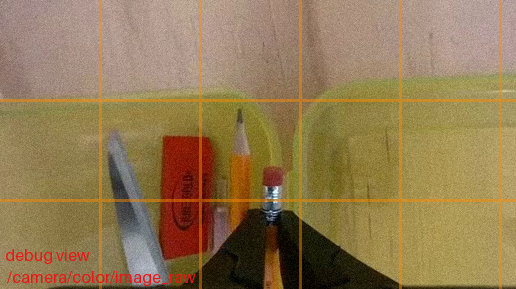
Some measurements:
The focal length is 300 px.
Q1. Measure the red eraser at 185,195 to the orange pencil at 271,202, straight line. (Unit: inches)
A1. 1.8 inches.

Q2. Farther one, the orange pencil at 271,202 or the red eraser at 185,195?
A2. The red eraser.

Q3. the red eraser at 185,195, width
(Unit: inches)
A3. 0.9 inches.

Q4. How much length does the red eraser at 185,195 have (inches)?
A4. 2.1 inches.

